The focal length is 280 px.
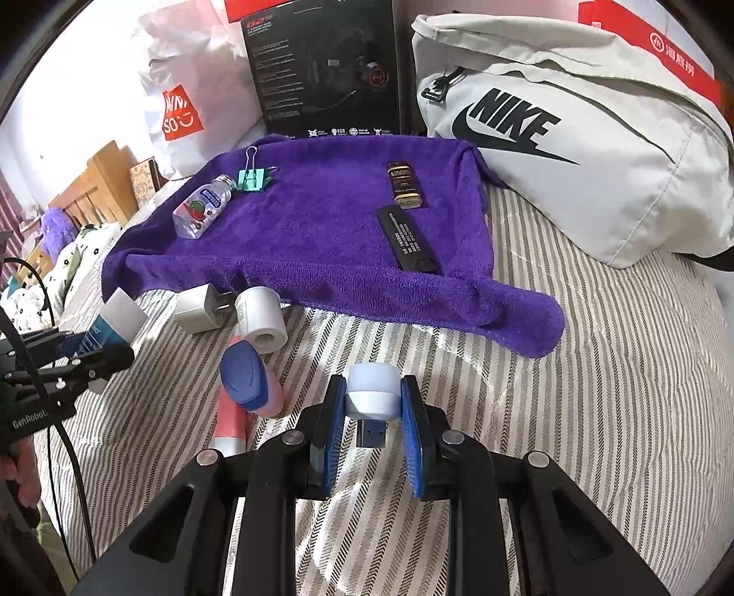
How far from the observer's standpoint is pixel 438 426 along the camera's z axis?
3.30 inches

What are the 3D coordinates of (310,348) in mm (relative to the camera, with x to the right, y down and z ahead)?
(-37, 22, 166)

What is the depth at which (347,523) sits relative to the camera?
0.106 meters

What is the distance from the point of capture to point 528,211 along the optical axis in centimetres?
22.8

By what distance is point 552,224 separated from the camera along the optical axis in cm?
21.6

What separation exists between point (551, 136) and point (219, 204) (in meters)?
0.322

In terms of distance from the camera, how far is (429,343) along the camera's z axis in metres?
0.160

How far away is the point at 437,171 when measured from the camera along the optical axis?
0.832 feet

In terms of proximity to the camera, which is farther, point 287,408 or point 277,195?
point 277,195

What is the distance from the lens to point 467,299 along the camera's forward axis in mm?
134

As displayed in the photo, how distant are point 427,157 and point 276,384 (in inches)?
10.06

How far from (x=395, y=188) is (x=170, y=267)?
204mm

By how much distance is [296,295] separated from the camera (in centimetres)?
16.9

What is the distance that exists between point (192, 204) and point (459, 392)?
289 mm

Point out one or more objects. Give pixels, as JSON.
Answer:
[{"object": "white bag", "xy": [597, 151]}]

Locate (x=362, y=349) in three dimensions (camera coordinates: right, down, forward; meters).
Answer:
(-0.006, 0.022, 0.162)

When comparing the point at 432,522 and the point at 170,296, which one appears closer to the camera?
the point at 432,522

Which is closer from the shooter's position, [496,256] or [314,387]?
[314,387]
